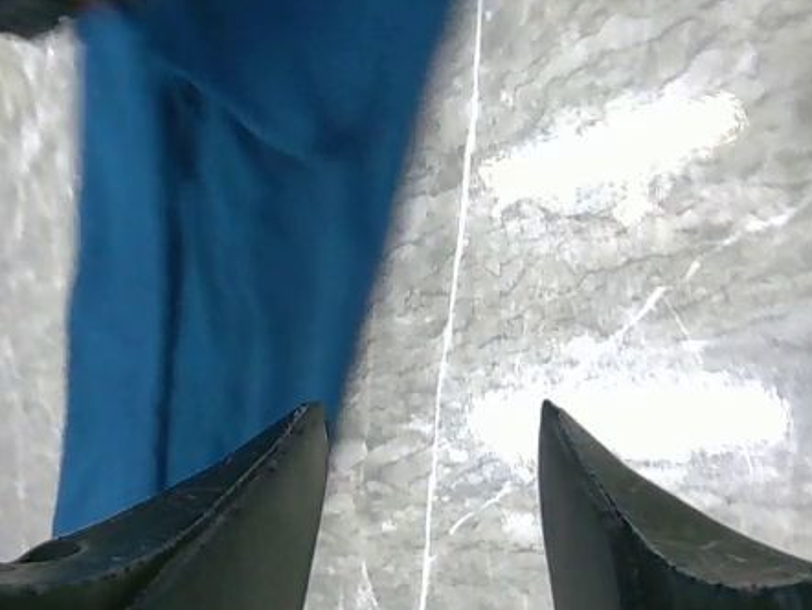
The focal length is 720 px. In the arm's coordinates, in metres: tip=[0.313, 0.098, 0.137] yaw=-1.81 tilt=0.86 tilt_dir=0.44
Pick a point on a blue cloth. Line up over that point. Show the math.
Blue cloth: pixel (250, 103)
Spot straight below the gripper: (660, 312)
Offset right in the image ≈ -0.189 m
Offset up in the image ≈ 0.074 m
Image right, in the arm's axes = (cos(yaw), sin(yaw)) = (cos(-1.81), sin(-1.81)) = (-0.237, -0.972)
Image up, in the arm's axes = (-sin(yaw), cos(yaw)) = (0.972, -0.237)
Move = offset right × image right + offset up × image up = -0.189 × (-0.237, -0.972) + 0.074 × (0.972, -0.237) = (0.117, 0.166) m
New position = tip + move = (0.313, 0.098) + (0.117, 0.166) = (0.430, 0.264) m
Length of the move = √(0.117² + 0.166²) = 0.203 m
Lined up already (within 0.02 m)? 0.203 ≥ 0.02, so no
